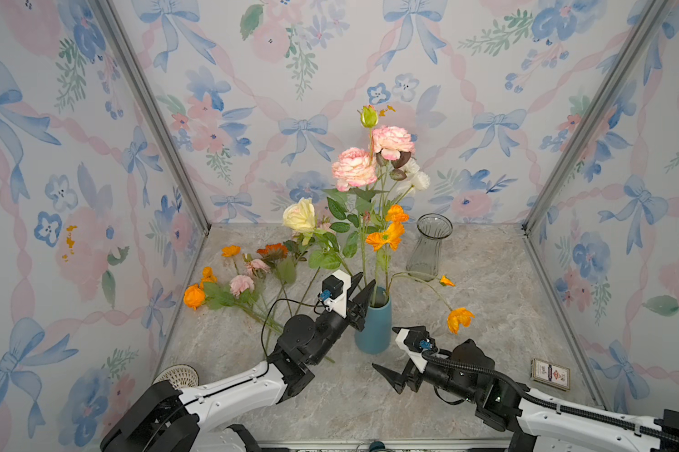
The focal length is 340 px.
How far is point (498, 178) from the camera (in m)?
1.122
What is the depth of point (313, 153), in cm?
104.7
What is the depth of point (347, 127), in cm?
98.6
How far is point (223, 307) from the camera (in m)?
1.016
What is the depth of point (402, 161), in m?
0.530
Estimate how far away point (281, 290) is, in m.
1.040
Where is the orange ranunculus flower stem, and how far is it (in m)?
(207, 291), 1.010 m
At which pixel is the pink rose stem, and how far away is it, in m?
(237, 284), 0.996 m
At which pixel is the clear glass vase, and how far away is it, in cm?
(423, 262), 111.4 cm
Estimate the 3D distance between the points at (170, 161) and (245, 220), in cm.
31.6
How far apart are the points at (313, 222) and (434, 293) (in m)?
0.561
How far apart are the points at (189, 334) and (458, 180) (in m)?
0.964
